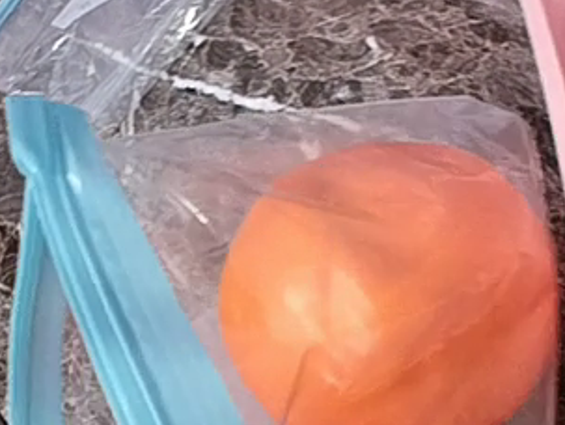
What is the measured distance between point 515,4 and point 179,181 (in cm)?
16.6

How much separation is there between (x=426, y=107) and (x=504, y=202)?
0.390 feet

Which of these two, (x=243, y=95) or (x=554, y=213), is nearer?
(x=554, y=213)

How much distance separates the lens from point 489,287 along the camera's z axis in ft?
0.409

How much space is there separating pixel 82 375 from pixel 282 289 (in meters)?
0.193

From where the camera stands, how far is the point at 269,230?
13.4 cm

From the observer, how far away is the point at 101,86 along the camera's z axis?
32.7cm

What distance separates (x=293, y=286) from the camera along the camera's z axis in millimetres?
125

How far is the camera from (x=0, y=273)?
330mm

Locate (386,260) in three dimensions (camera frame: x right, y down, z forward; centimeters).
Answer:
(2.0, 0.9, 12.2)

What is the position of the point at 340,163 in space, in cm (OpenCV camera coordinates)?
(1.3, -1.1, 14.5)

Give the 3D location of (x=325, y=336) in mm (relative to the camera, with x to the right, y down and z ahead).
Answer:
(8, 23, 120)

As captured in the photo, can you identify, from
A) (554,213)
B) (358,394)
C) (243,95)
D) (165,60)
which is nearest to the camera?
(358,394)

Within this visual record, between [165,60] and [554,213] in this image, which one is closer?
[554,213]

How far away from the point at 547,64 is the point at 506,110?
90 mm

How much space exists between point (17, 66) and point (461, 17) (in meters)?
0.261

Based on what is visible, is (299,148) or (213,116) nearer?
(299,148)

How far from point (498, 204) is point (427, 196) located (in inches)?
0.71

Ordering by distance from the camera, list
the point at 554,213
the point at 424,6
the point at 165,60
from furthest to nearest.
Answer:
the point at 165,60
the point at 424,6
the point at 554,213

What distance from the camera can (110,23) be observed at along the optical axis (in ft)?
1.108

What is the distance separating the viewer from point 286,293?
125 mm

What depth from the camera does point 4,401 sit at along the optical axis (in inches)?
11.85

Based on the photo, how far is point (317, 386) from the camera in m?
0.121
